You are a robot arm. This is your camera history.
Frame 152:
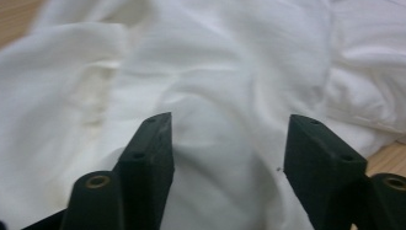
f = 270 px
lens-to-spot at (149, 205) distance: 0.078 m
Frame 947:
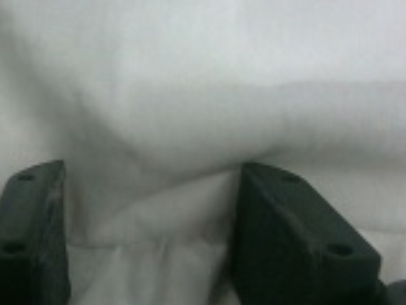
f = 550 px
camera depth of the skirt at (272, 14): 0.133 m
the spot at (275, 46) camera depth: 0.127 m
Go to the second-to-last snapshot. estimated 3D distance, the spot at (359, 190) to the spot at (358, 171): 0.006 m
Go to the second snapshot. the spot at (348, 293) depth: 0.076 m
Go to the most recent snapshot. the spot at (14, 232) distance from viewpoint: 0.074 m
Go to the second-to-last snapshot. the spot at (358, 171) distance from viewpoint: 0.072 m
